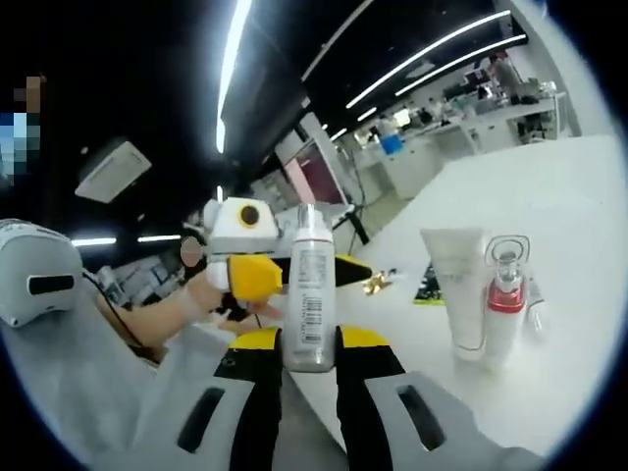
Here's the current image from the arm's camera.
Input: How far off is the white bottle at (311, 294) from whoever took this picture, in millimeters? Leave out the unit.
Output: 111
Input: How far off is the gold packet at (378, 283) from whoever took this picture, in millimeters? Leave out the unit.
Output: 444
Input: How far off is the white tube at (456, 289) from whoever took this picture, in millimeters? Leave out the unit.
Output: 147
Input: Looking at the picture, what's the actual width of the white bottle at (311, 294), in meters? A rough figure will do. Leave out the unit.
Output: 0.03
